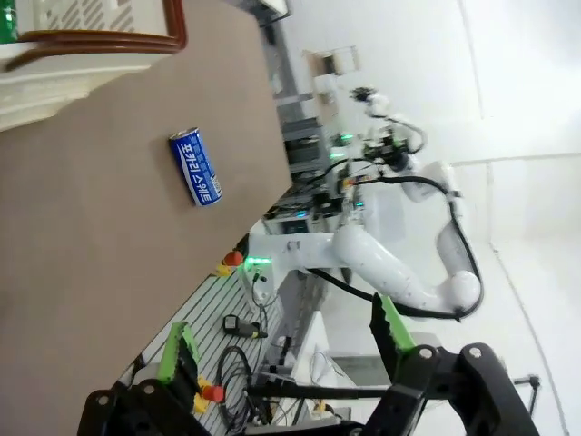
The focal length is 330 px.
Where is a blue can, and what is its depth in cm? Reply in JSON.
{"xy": [194, 165], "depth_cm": 51.7}
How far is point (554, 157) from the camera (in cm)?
289.9
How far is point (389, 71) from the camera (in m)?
3.36
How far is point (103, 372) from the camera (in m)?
0.34
